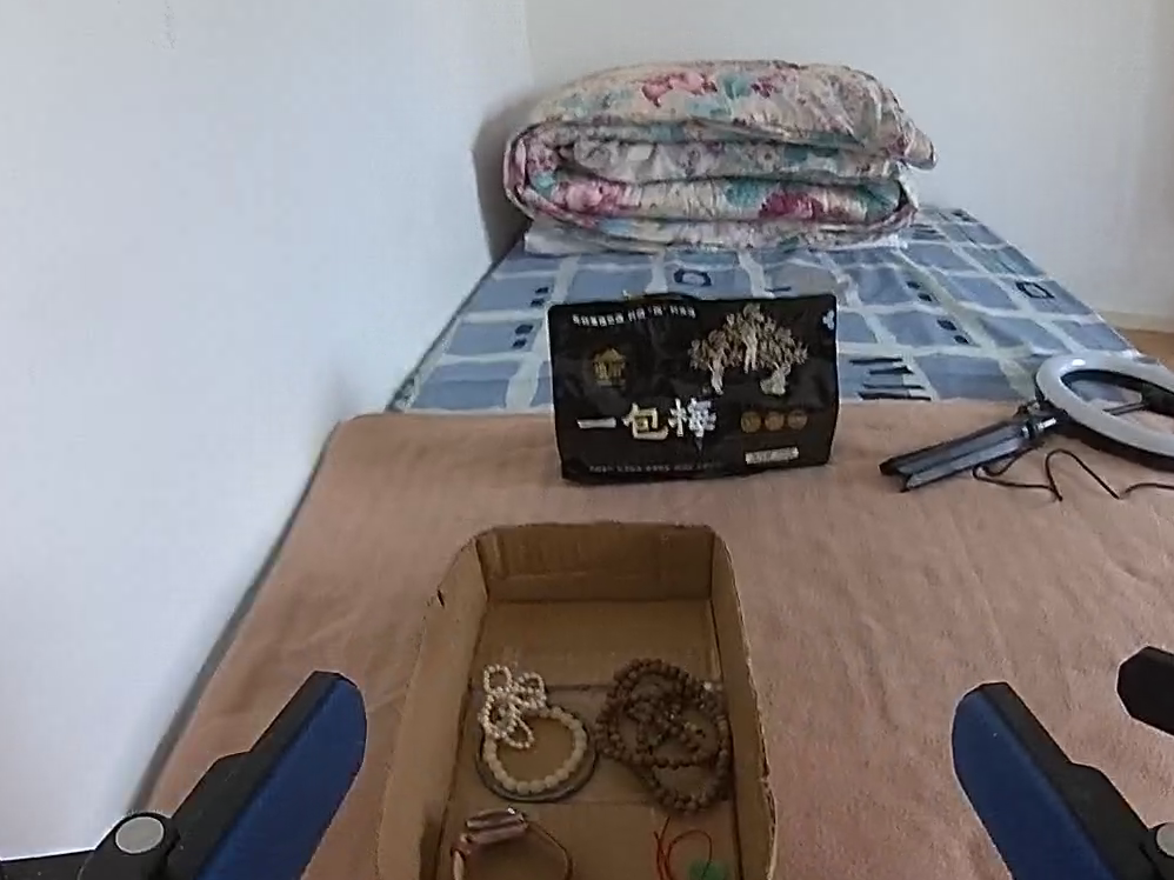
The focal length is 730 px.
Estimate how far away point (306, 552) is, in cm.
52.8
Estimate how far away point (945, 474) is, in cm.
58.8
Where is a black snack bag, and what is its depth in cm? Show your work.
Location: (665, 386)
Edges: (552, 392), (837, 378)
Apparent span = √((837 − 552)² + (392 − 378)²) = 285 px
Real span ≈ 23.0 cm
Distance from the camera = focal length × real span ÷ apparent span = 730 × 23.0 ÷ 285 = 58.9 cm
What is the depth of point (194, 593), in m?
0.436
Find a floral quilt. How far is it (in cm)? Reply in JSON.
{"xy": [711, 153], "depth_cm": 111.5}
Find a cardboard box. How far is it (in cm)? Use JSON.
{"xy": [567, 605], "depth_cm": 47.5}
